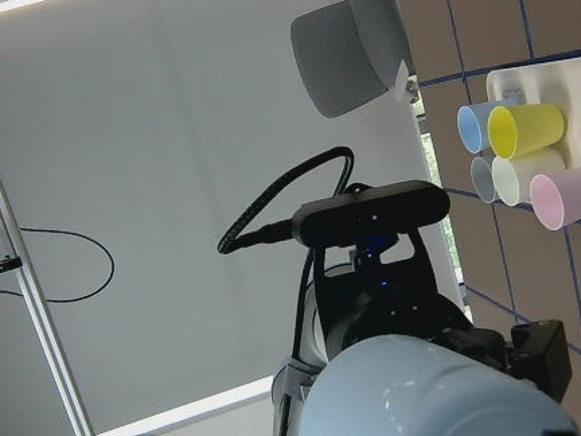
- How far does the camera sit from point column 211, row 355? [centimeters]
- about 255.0 centimeters
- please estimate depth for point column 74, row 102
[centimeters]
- about 236.1 centimeters
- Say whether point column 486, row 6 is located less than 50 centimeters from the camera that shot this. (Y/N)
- N
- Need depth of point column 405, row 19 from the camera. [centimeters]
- about 133.5 centimeters
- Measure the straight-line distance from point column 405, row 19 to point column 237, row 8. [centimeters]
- about 115.5 centimeters
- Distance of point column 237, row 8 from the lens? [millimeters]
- about 2340 millimeters
